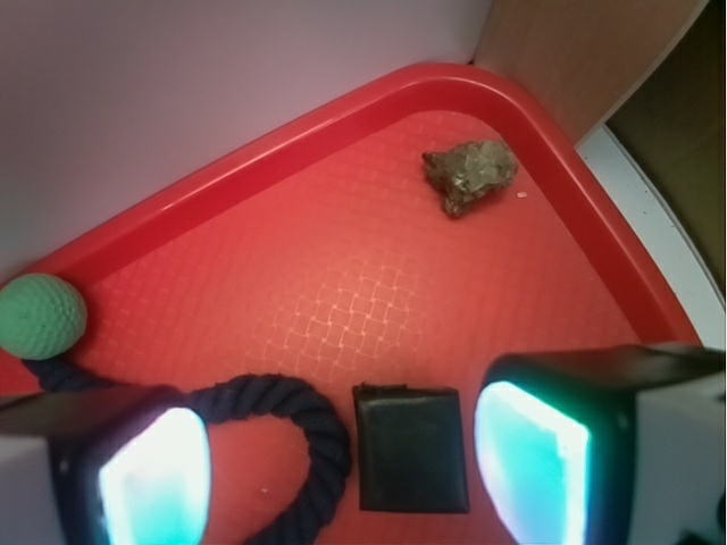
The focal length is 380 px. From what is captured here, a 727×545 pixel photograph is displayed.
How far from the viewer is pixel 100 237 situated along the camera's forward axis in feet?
0.578

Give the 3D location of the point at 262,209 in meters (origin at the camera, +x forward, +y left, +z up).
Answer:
(0.188, 0.041, 0.034)

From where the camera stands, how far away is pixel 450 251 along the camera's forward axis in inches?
7.02

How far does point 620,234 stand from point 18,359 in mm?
295

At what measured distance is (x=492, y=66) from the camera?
0.192m

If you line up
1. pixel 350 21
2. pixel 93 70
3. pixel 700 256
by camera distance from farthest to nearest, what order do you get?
pixel 700 256 → pixel 350 21 → pixel 93 70

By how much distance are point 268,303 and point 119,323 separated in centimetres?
7.5

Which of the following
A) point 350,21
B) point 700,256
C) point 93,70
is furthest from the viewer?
point 700,256

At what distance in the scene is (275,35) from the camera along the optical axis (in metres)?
0.139

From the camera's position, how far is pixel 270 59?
14.8cm

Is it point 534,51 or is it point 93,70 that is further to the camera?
point 534,51

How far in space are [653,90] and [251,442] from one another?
245mm

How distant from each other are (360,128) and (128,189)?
11.5 cm

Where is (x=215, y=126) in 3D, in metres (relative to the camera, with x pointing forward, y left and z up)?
(0.164, 0.058, 0.067)

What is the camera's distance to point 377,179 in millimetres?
189

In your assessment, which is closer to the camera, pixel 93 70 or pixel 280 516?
pixel 93 70

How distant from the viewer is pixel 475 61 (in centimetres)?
20.3

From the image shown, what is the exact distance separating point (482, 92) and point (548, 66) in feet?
0.106

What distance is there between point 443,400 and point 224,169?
0.467ft

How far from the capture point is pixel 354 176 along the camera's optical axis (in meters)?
0.190

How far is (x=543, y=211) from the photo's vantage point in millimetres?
180

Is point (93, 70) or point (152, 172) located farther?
point (152, 172)

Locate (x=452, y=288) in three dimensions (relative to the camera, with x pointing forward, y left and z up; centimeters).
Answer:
(17.4, -5.0, -0.5)
